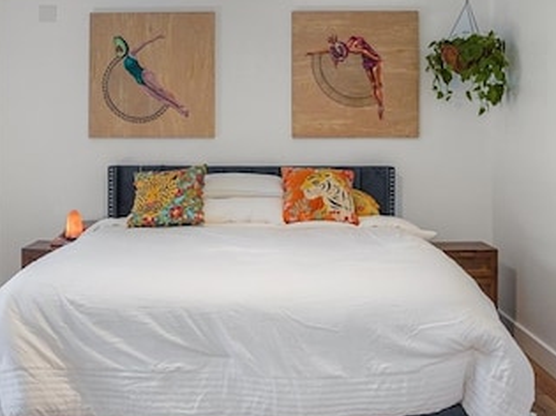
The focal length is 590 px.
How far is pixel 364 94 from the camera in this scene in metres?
4.19

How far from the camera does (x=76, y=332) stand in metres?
2.27

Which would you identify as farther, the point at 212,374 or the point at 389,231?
the point at 389,231

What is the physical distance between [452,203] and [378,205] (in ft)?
1.90

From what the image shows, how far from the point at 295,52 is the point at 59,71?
1727 mm

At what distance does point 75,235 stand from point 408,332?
7.68ft

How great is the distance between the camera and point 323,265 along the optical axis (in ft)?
8.71

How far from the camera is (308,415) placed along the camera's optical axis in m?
2.30

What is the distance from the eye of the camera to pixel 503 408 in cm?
221

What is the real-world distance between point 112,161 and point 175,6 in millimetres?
1223

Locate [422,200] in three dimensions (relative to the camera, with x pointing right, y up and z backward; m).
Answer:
(1.04, 0.07, -4.32)

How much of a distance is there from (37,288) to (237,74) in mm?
2337

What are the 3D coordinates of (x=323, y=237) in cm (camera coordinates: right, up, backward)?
(25, -15, -328)

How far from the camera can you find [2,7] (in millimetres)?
4083

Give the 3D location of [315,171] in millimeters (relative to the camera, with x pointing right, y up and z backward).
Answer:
(247, 254, -3968)

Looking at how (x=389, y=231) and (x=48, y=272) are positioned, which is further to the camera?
(x=389, y=231)

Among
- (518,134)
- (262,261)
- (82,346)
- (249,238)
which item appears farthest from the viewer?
(518,134)

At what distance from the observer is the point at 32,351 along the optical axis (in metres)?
2.26

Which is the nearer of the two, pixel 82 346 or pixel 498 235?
pixel 82 346

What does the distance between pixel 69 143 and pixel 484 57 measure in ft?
9.61

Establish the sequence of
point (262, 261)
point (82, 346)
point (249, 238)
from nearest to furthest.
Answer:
point (82, 346) → point (262, 261) → point (249, 238)

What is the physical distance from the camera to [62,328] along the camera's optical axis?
7.45ft

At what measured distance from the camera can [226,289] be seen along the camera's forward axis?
234cm
